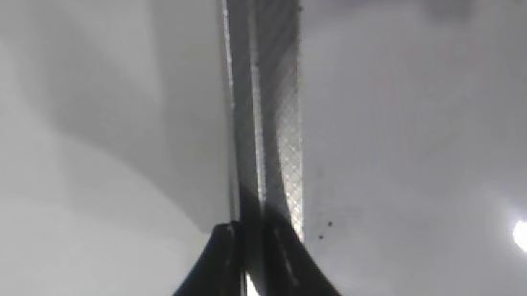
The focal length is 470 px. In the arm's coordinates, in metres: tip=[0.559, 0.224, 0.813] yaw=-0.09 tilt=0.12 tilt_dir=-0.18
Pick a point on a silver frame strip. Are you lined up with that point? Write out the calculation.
Silver frame strip: at (269, 113)
Where the gripper would land: (253, 264)
Error right in the picture ~ 0.003 m
Error up in the picture ~ 0.041 m
Picture right, in the arm's axes = (cos(yaw), sin(yaw)) = (cos(-0.09), sin(-0.09)) = (0.996, -0.090)
Picture up, in the arm's axes = (-sin(yaw), cos(yaw)) = (0.090, 0.996)
Move = error right * picture right + error up * picture up = 0.003 * (0.996, -0.090) + 0.041 * (0.090, 0.996) = (0.007, 0.041) m
Goal = tip + move = (0.559, 0.224) + (0.007, 0.041) = (0.566, 0.265) m
Distance to move = sqrt(0.007**2 + 0.041**2) = 0.042 m
Lined up (within 0.02 m)? 0.042 >= 0.02, so no
